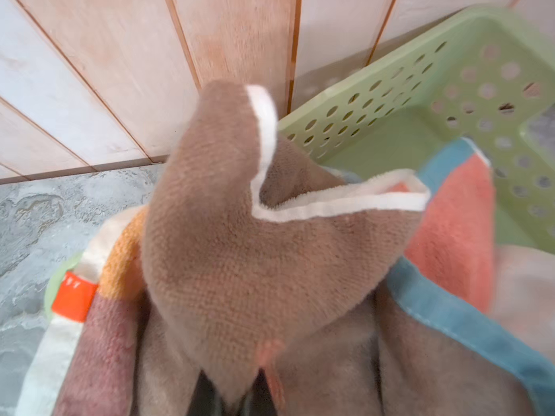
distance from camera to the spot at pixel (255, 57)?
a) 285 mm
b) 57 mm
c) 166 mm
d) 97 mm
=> c)
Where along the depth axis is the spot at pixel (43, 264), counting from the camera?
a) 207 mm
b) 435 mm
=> a)
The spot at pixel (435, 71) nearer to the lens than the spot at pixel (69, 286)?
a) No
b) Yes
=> a)
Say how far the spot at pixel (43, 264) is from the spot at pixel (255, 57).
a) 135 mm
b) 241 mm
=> b)
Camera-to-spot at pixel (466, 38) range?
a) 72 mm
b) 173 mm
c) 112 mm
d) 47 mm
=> b)
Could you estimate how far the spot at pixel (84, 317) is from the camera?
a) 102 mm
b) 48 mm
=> a)
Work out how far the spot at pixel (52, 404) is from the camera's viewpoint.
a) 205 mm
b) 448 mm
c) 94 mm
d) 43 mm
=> c)
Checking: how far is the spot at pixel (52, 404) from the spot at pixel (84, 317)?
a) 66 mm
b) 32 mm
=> b)
